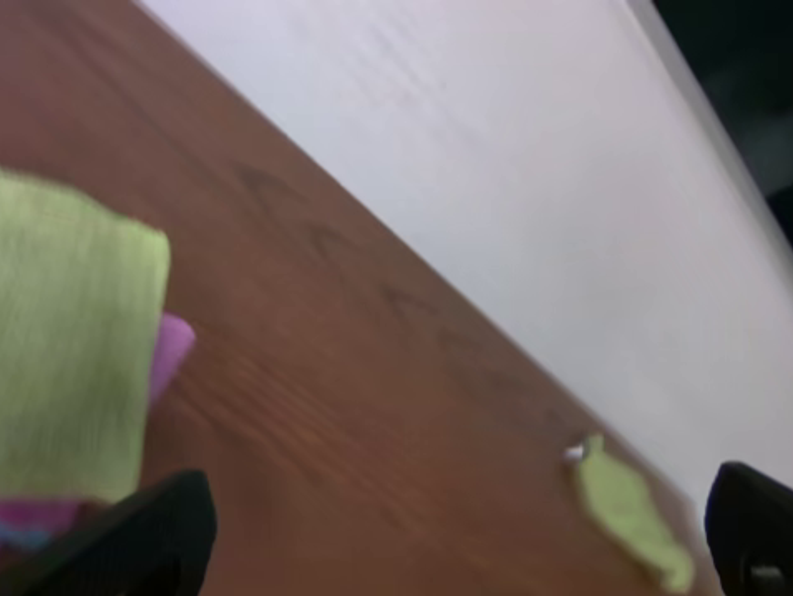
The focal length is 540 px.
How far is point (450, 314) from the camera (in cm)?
71.3
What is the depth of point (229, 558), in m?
0.358
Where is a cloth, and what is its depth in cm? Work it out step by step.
Location: (42, 268)
Edge pixels: (33, 495), (43, 181)
Span in pixels = √((43 - 33)² + (495 - 181)²) = 314 px
Actual span ≈ 14.1 cm
Depth = focal length × actual span / span in pixels = 540 × 14.1 / 314 = 24.2 cm
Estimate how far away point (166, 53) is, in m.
0.513
